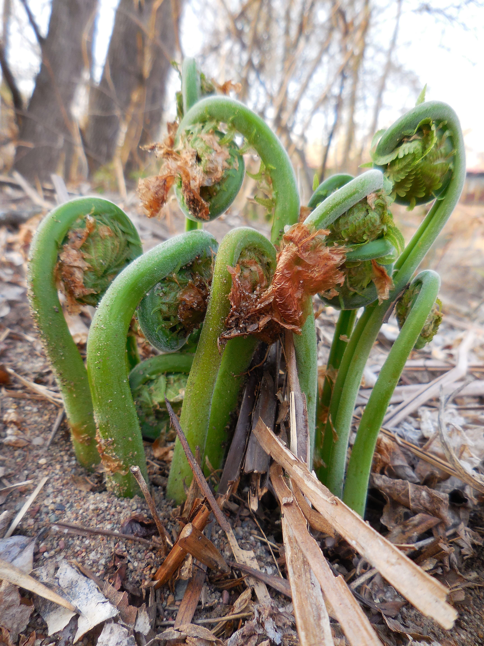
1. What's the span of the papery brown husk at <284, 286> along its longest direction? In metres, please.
0.04m
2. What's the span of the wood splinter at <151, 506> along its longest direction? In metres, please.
0.03m
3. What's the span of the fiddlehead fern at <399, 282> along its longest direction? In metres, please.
0.14m
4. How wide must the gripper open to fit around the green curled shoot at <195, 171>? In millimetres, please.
32mm
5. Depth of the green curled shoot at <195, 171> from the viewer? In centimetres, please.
16cm
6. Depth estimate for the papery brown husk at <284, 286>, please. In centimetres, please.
14cm
